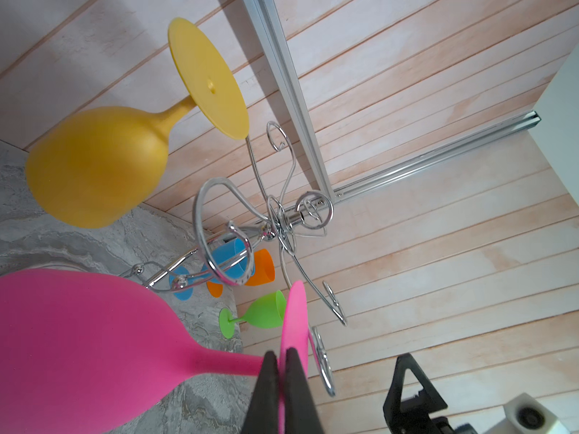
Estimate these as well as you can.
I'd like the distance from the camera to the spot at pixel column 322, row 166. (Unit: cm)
approximately 57.4 cm

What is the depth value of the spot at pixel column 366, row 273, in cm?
approximately 72.4 cm

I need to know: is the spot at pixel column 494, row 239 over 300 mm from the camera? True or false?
true

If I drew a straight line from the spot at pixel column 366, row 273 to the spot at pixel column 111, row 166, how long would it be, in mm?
approximately 683 mm

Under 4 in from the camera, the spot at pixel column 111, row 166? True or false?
false

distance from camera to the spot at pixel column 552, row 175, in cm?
approximately 66.5 cm

